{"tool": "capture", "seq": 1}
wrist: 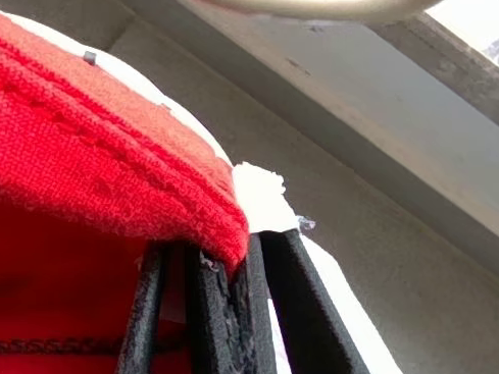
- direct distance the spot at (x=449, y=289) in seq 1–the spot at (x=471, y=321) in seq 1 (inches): 1.6
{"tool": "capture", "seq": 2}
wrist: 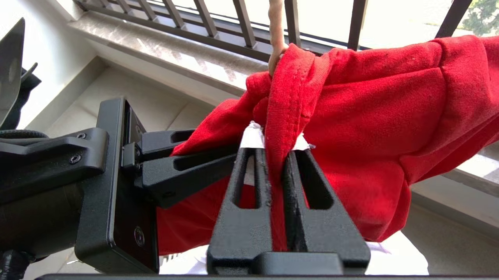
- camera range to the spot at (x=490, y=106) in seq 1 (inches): 17.2
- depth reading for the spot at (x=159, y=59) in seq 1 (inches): 25.5
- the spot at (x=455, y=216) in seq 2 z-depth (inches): 24.9
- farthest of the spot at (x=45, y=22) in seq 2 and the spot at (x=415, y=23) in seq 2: spot at (x=45, y=22) in seq 2
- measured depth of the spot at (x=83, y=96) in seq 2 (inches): 49.4
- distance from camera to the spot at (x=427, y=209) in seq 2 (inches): 26.8
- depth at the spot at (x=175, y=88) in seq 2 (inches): 40.8
